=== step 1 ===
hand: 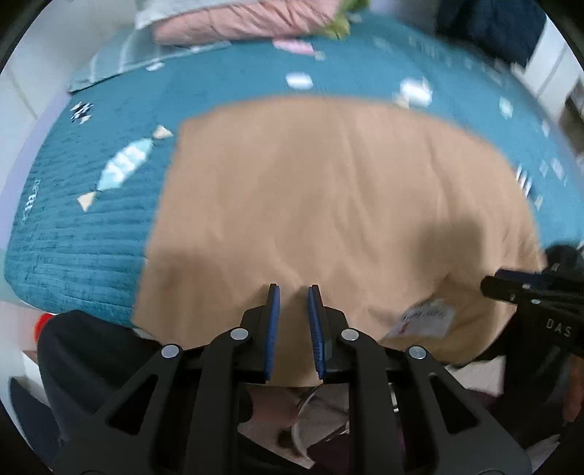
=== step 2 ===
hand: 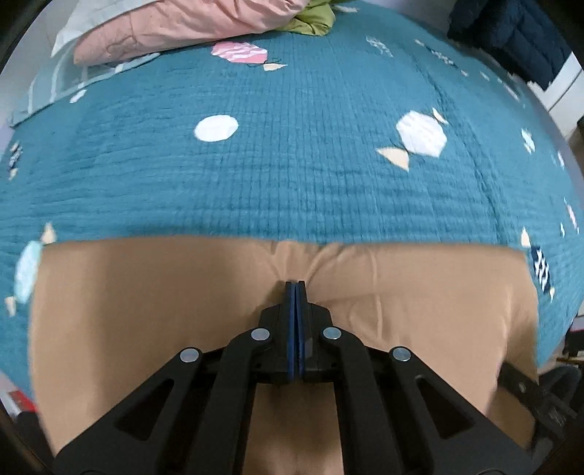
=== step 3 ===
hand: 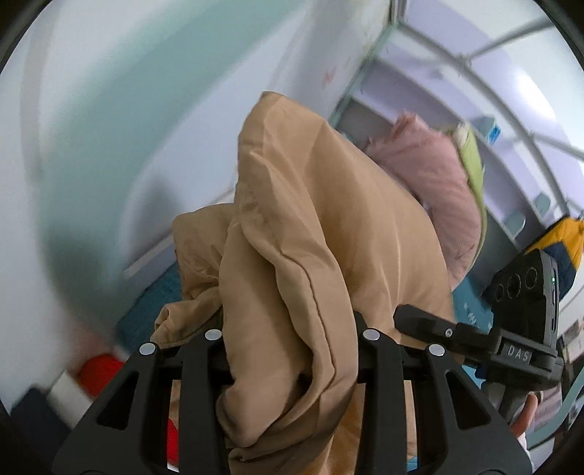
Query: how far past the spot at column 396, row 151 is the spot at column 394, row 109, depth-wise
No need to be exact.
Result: about 29 cm
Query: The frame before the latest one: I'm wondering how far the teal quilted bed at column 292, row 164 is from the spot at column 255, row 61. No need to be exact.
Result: about 19 cm
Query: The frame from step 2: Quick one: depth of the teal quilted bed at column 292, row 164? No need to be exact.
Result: about 18 cm
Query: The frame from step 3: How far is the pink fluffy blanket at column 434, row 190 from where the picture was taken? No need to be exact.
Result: about 55 cm
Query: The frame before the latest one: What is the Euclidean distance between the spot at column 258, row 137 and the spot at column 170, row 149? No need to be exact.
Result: about 9 cm
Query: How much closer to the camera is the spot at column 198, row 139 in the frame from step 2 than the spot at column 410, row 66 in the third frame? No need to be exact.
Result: 55 cm
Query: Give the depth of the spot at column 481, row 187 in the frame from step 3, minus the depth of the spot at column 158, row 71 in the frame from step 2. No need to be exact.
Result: 35 cm
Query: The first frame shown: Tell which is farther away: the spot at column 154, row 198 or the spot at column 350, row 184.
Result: the spot at column 154, row 198
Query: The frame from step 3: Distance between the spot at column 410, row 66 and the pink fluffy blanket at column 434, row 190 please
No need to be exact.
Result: about 73 cm
